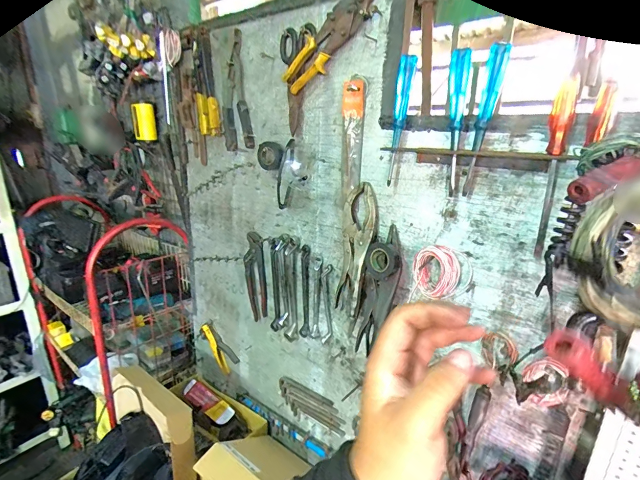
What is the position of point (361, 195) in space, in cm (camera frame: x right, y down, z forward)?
(7.7, -8.4, 64.1)

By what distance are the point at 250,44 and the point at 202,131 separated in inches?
9.89

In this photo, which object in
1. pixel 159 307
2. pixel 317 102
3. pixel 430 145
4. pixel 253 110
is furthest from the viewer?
pixel 159 307

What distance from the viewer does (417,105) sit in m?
0.580

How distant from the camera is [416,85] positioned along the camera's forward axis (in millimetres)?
567

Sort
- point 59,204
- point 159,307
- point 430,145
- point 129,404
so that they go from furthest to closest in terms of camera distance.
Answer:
1. point 59,204
2. point 159,307
3. point 129,404
4. point 430,145

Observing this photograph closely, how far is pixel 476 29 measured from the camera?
1.957 feet

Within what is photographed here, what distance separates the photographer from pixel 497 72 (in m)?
0.436

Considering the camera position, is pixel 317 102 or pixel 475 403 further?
pixel 317 102

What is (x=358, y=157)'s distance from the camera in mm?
630

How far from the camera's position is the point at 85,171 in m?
1.307

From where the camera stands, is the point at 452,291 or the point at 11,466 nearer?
the point at 452,291

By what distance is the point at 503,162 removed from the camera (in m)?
0.493

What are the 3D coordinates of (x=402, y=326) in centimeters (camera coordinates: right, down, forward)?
(5.3, 5.6, 22.1)

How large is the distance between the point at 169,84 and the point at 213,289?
1.929 ft

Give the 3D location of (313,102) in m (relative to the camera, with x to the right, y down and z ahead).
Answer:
(-0.012, -0.267, 0.663)

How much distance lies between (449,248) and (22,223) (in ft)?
4.870

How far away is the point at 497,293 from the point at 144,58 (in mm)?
1011

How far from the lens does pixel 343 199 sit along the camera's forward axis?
2.172 ft

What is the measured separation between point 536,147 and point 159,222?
1.055 meters

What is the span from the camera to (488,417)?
586mm

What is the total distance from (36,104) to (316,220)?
4.933 feet

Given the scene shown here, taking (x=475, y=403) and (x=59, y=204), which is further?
(x=59, y=204)
